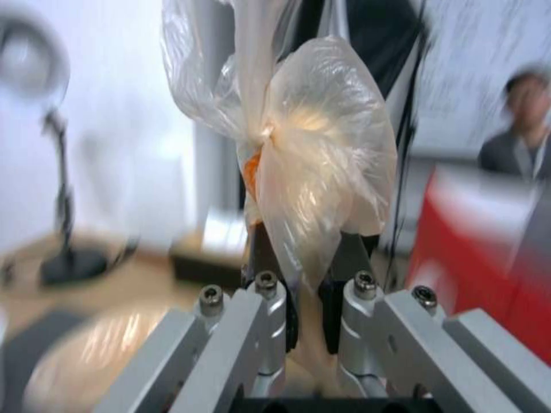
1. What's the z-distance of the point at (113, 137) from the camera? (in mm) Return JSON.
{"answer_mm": 773}
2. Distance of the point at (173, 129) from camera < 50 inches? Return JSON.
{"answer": true}
